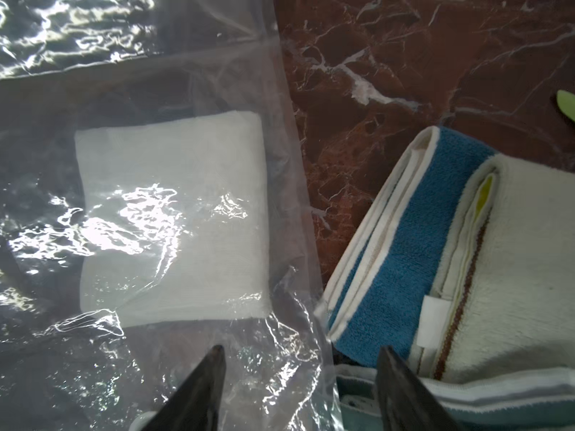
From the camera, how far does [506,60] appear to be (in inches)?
8.15

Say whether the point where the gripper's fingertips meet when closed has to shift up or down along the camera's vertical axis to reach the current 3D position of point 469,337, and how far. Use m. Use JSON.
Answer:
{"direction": "down", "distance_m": 0.025}

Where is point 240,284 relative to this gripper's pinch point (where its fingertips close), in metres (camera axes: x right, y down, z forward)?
(-0.046, 0.004, 0.116)

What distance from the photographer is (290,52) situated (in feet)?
0.822

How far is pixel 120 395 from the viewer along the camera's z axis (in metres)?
0.260

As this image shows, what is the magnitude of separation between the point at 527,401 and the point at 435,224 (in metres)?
0.110

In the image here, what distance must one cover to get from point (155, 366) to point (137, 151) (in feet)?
0.651

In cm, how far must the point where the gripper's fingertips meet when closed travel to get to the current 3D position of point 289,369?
15.7

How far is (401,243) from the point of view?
7.24 inches

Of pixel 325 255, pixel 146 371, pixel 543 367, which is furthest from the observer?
pixel 146 371

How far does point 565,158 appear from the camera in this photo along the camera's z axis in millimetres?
189

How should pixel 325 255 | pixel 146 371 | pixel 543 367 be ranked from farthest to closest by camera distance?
pixel 146 371
pixel 325 255
pixel 543 367

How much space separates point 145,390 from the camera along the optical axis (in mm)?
255

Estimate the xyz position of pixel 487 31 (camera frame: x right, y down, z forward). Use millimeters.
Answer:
(186, -159, 213)

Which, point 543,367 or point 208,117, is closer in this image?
point 543,367

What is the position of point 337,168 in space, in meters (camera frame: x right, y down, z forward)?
(0.049, -0.043, 0.232)

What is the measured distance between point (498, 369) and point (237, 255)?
7.87 inches

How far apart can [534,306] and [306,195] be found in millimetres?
180

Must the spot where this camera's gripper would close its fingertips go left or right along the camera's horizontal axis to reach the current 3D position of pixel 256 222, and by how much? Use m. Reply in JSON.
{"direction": "left", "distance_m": 0.033}

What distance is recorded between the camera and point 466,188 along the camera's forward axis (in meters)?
0.172

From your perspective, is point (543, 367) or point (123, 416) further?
point (123, 416)

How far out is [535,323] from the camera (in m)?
0.141

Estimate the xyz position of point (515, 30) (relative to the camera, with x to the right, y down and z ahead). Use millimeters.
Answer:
(208, -157, 208)

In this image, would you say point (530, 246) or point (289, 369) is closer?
point (530, 246)

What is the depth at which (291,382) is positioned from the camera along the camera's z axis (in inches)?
8.89

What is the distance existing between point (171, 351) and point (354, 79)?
31.1 centimetres

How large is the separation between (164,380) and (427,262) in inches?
10.63
